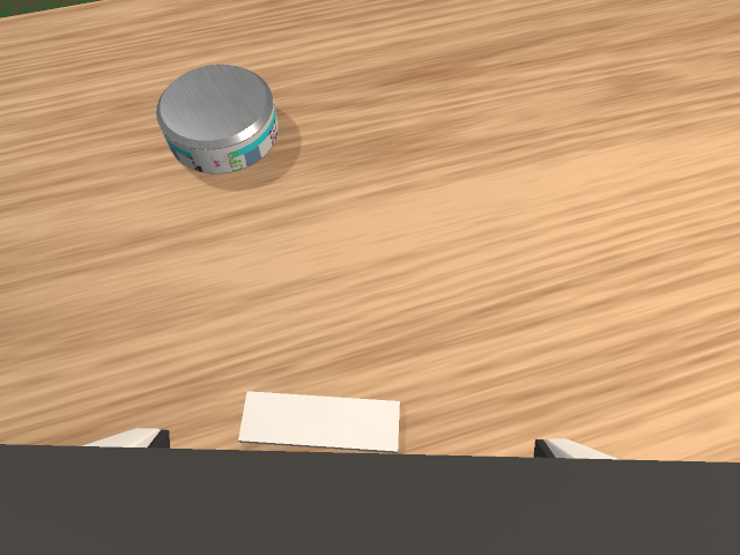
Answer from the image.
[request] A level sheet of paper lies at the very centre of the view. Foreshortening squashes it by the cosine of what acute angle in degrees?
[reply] 28°
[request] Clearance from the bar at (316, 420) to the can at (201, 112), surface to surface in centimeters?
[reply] 16.8cm
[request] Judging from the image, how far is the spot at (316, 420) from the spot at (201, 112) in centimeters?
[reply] 23.2cm
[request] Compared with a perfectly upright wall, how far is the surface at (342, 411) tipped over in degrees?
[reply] 90°
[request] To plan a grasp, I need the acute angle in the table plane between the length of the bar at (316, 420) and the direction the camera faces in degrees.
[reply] 87°
